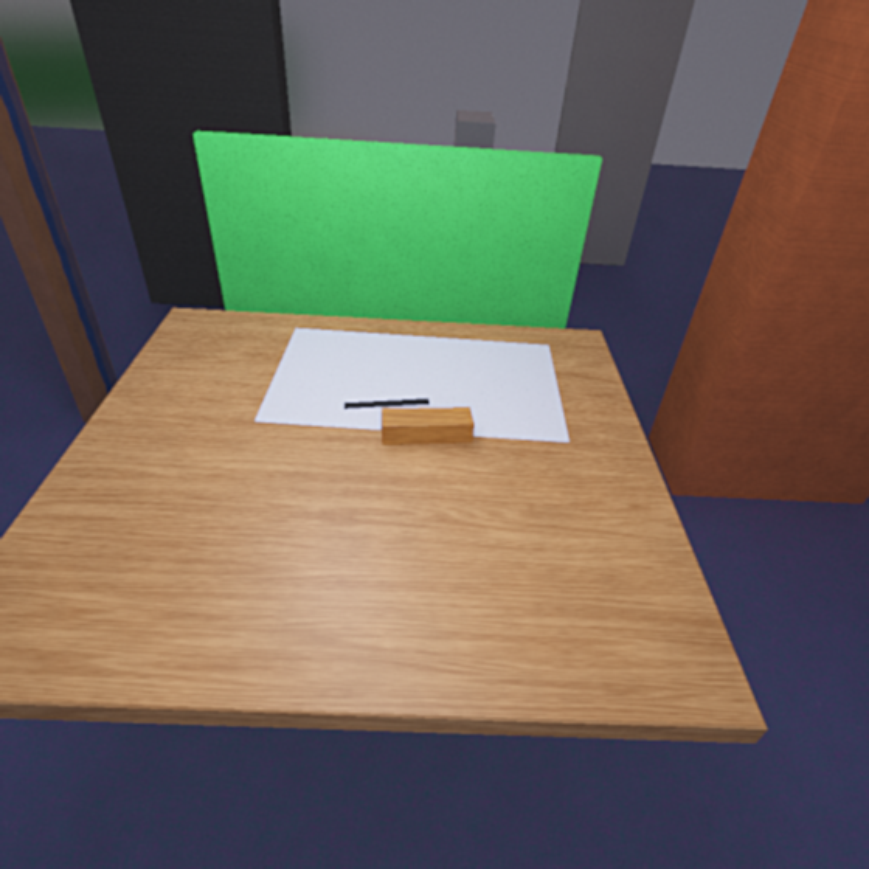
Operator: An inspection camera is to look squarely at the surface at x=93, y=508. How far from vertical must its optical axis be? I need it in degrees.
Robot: About 0°.
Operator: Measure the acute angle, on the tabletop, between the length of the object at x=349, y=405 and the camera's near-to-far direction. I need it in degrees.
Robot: About 78°.
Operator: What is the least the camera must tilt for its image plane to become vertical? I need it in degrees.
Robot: About 39°.
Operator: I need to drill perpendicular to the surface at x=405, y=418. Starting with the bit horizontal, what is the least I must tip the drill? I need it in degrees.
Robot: About 88°.
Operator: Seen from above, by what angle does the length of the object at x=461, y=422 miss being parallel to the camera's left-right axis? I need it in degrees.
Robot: About 6°.
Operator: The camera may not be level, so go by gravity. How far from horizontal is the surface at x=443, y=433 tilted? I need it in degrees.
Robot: About 89°.
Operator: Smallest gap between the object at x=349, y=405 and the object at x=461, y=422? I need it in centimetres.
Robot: About 4.4 cm.
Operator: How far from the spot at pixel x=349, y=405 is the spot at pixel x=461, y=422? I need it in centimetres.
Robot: About 15.9 cm.
